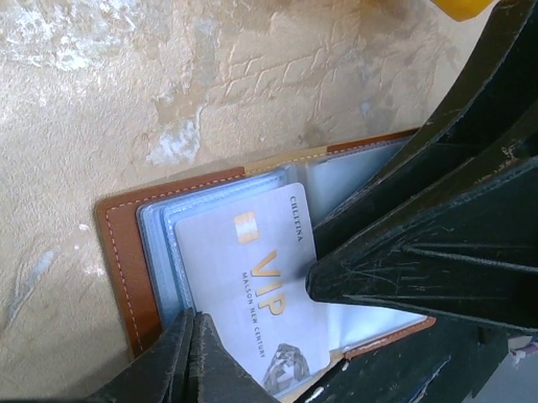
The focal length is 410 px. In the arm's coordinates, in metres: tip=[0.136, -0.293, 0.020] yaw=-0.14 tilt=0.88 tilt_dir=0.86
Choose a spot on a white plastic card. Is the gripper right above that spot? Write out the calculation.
White plastic card: at (240, 276)
Spot straight below the gripper: (178, 314)
Offset right in the image ≈ 0.019 m
Offset up in the image ≈ 0.015 m
Image right, in the arm's axes = (cos(yaw), sin(yaw)) = (cos(-0.14), sin(-0.14)) = (0.990, -0.140)
Image up, in the arm's axes = (-sin(yaw), cos(yaw)) = (0.140, 0.990)
Move = offset right × image right + offset up × image up = 0.019 × (0.990, -0.140) + 0.015 × (0.140, 0.990) = (0.021, 0.012) m
Target = tip + move = (0.136, -0.293) + (0.021, 0.012) = (0.157, -0.281) m
Distance to move = √(0.021² + 0.012²) = 0.024 m
Lined up (within 0.02 m)? 0.024 ≥ 0.02, so no
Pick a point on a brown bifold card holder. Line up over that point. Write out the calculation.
Brown bifold card holder: at (120, 274)
Spot straight below the gripper: (178, 314)
Offset right in the image ≈ -0.024 m
Offset up in the image ≈ 0.018 m
Image right, in the arm's axes = (cos(yaw), sin(yaw)) = (cos(-0.14), sin(-0.14)) = (0.990, -0.140)
Image up, in the arm's axes = (-sin(yaw), cos(yaw)) = (0.140, 0.990)
Move = offset right × image right + offset up × image up = -0.024 × (0.990, -0.140) + 0.018 × (0.140, 0.990) = (-0.021, 0.021) m
Target = tip + move = (0.136, -0.293) + (-0.021, 0.021) = (0.115, -0.272) m
Distance to move = √((-0.021)² + 0.021²) = 0.030 m
Already lined up (within 0.02 m)? 0.030 ≥ 0.02, so no
